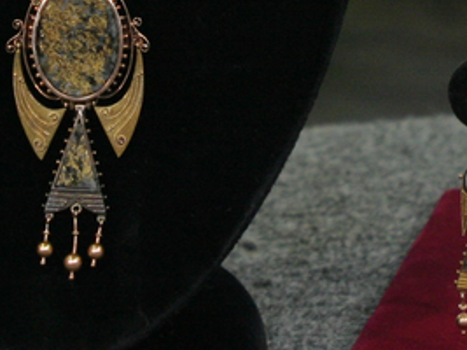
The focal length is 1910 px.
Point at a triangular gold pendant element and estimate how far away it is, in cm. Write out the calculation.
Position in the image: (125, 107)
Opposite edges: (112, 147), (140, 49)
Size in the image = √((140 − 112)² + (147 − 49)²) = 102 px
Physical size ≈ 3.7 cm
Distance from the camera = focal length × physical size ÷ size in the image = 1910 × 3.7 ÷ 102 = 69.3 cm
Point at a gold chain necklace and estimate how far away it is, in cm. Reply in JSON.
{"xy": [69, 4], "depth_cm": 69.3}
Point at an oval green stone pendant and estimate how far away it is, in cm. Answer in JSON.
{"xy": [77, 37], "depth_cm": 69.3}
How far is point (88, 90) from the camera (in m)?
0.698
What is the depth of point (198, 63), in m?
0.703
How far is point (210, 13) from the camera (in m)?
0.704
